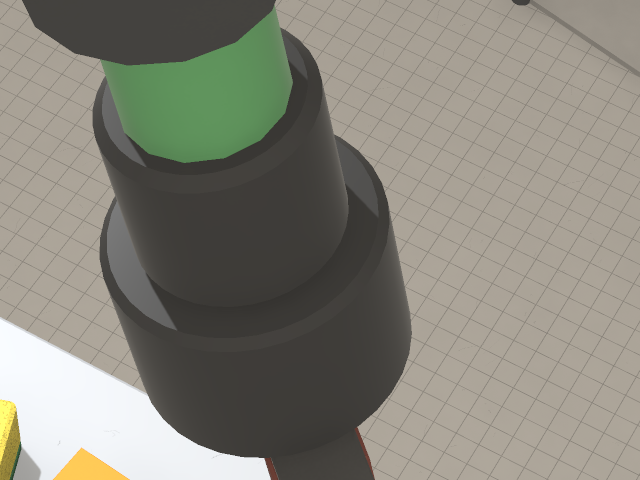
[request] the depth at the point at (183, 376)?
[reply] roughly 0.57 meters
[request] the depth at the point at (69, 335)?
[reply] roughly 2.07 meters
[request] the depth at the point at (110, 333)?
[reply] roughly 2.07 meters
[request] the depth at the point at (174, 273)?
[reply] roughly 0.55 meters
[request] the depth at the point at (82, 448)?
[reply] roughly 0.97 meters
[request] the depth at the point at (368, 141)?
[reply] roughly 2.20 meters
[request] I need to know: is the point at (367, 425) over 1.5 meters from the camera?
[reply] yes
